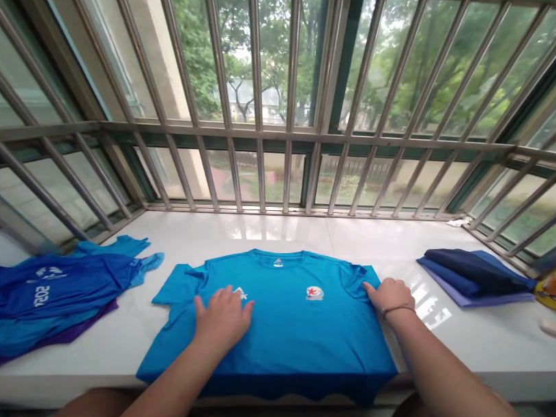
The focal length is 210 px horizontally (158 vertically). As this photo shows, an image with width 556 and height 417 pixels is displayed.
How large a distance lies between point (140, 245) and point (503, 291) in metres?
1.13

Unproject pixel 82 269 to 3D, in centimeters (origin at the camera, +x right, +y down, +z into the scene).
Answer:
(-52.1, 21.8, 62.1)

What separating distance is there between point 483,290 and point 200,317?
2.438 ft

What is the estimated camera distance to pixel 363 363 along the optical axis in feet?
1.27

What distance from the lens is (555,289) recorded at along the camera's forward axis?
1.557ft

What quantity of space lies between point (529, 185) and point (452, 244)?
0.37 metres

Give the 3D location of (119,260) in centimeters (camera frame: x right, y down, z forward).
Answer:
(-46.4, 20.4, 67.3)

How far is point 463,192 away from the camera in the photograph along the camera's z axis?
0.89 metres

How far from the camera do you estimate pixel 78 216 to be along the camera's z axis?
1801 millimetres

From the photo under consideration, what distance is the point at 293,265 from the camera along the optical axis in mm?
662

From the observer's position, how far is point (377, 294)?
0.48m

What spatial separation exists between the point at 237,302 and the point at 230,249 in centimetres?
63.2

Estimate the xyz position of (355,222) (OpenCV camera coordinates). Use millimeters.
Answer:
(372, 92, 978)

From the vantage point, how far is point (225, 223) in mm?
1017

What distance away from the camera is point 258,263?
67.5 cm

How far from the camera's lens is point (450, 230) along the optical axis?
869 mm
